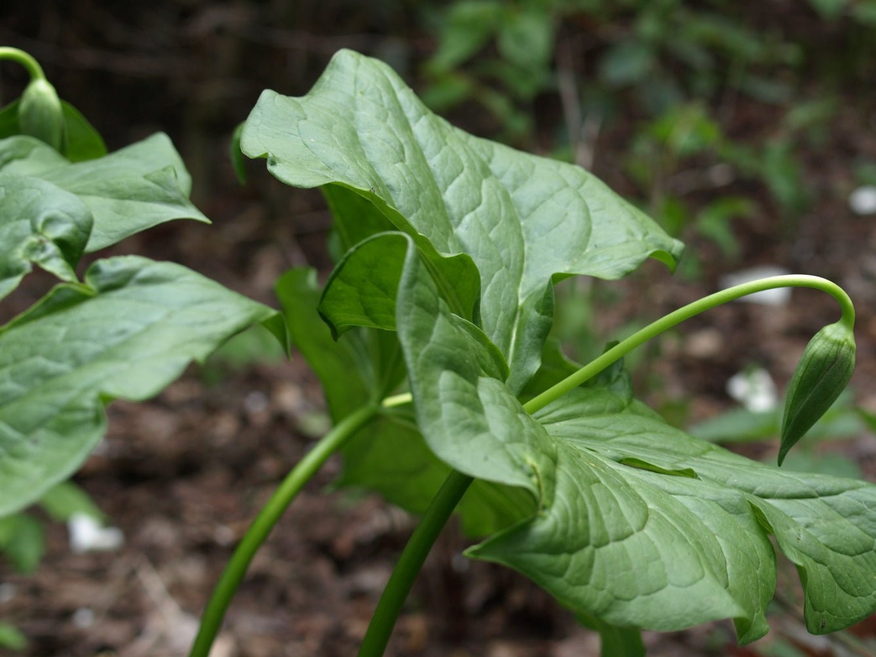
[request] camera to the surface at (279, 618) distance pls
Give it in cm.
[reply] Roughly 67.1 cm from the viewpoint.
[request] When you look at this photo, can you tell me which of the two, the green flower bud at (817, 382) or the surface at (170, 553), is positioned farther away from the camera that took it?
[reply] The surface at (170, 553), I'd say.
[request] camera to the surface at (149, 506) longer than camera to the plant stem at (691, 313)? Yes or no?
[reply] Yes.
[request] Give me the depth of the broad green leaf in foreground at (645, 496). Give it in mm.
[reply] It's roughly 326 mm from the lens.
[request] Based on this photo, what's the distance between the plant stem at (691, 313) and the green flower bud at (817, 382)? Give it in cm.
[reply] Straight line: 4.4 cm.
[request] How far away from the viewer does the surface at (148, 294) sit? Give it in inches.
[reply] Depth: 12.9 in.
